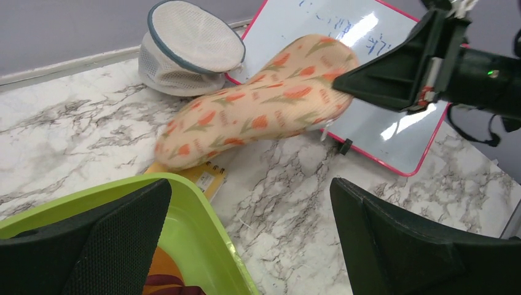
State the position of the spiral notebook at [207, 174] relative to the fingertips of the gripper as x, y, z values in mm, with the camera axes being x right, y down, z forward.
-80, 19, 271

